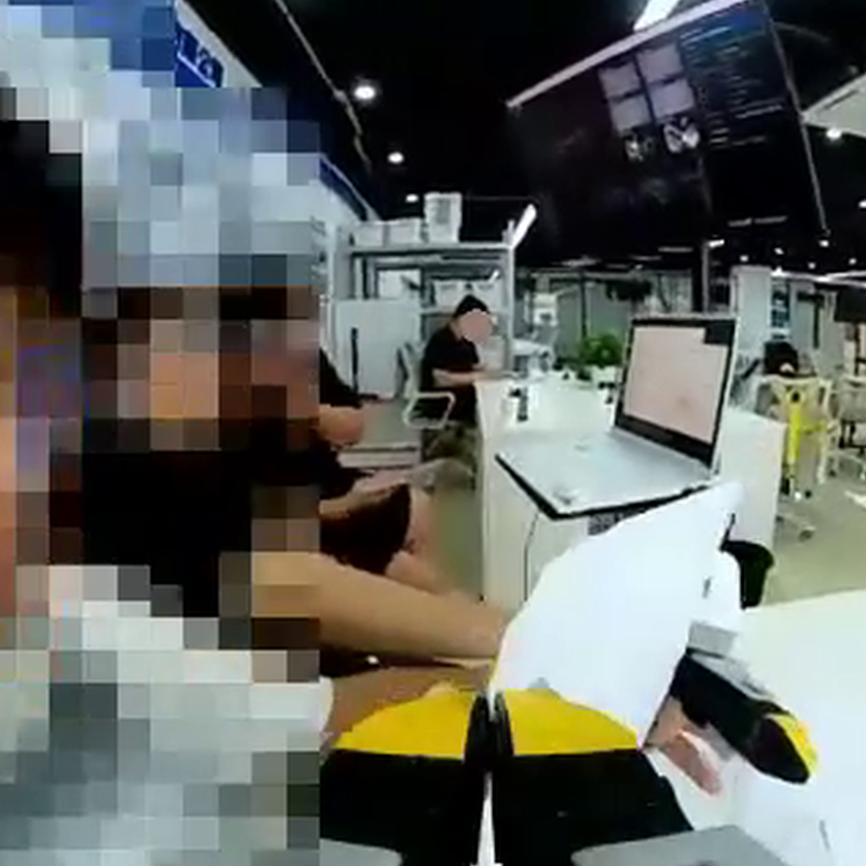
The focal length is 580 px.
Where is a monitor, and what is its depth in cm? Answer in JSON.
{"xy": [681, 356], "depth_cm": 89.8}
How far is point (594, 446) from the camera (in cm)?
104.1
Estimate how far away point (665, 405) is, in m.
0.932
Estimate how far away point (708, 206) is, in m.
0.749
